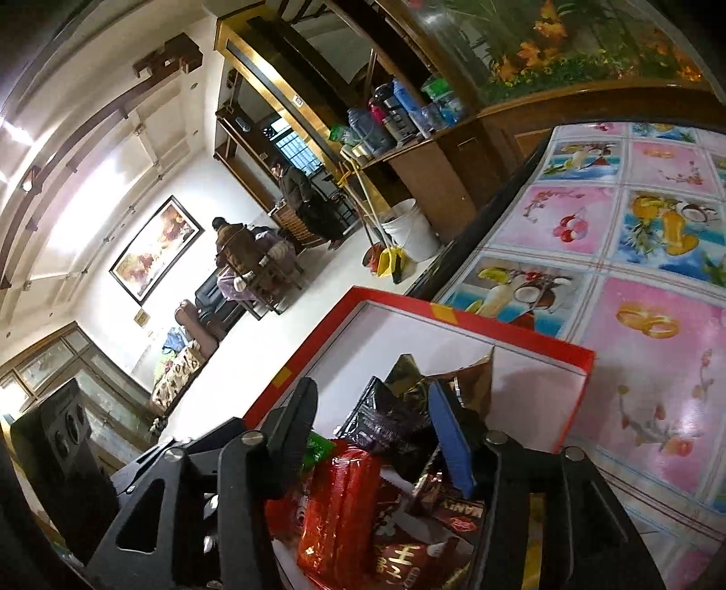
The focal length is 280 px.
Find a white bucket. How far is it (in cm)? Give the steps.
Position in the image: (409, 228)
Endpoints: (395, 242), (428, 221)
Apparent size = √((428 - 395)² + (242 - 221)²) = 39 px
Real size ≈ 25.5 cm
Depth = focal length · real size / apparent size = 280 · 25.5 / 39 = 183.1 cm
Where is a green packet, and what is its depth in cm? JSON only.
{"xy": [321, 447], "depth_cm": 16.2}
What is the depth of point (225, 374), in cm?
279.8
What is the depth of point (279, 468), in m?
0.068
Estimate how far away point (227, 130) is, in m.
2.748
